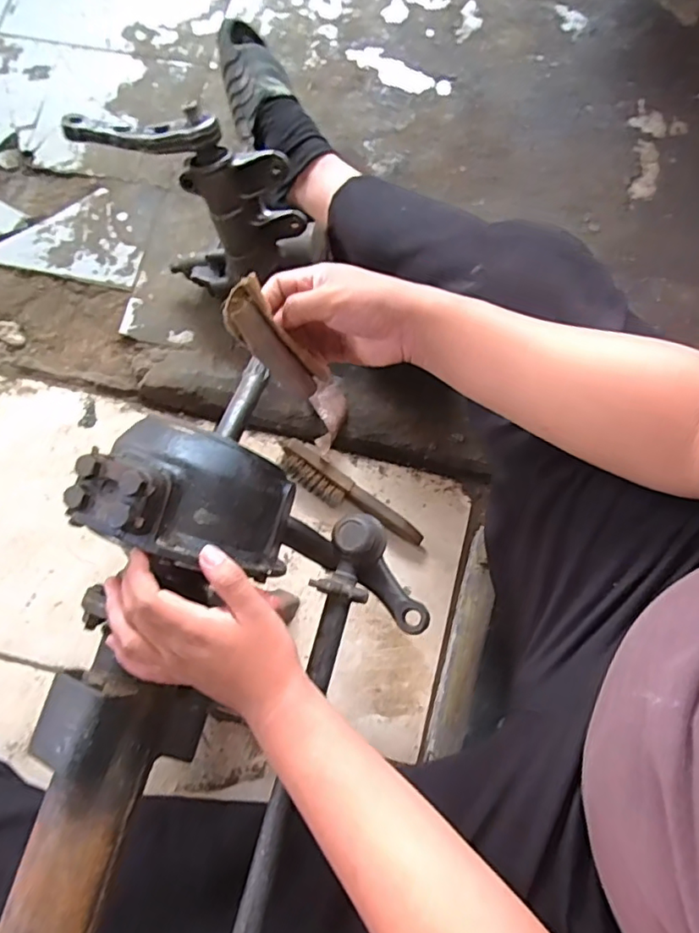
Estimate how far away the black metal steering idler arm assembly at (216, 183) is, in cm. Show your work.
Edge pixels: (77, 114), (223, 300)
True size parallel to the image plane ≈ 30.7 cm
Size in the image = √((223 − 77)² + (300 − 114)²) = 236 px
Focal length ≈ 560 px
Depth = focal length × true size / size in the image = 560 × 30.7 / 236 = 72.8 cm
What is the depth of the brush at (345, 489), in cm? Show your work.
Edge pixels: (282, 442), (417, 546)
True size parallel to the image plane ≈ 24.8 cm
Size in the image = √((417 − 282)² + (546 − 442)²) = 170 px
Depth = focal length × true size / size in the image = 560 × 24.8 / 170 = 81.7 cm
